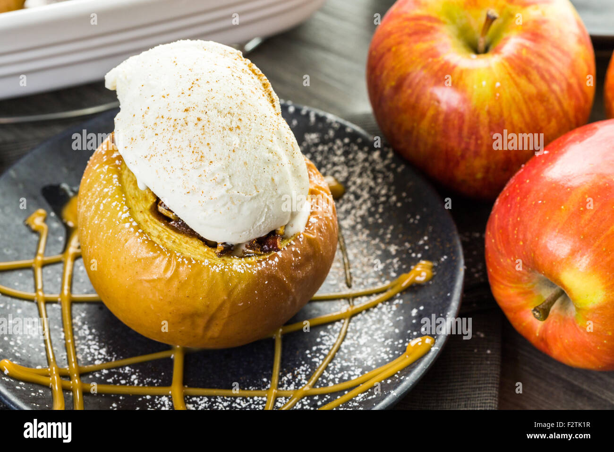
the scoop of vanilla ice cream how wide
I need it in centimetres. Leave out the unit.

4.6

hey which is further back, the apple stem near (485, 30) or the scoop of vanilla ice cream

apple stem

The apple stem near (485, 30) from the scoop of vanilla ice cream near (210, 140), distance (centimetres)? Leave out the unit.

11.8

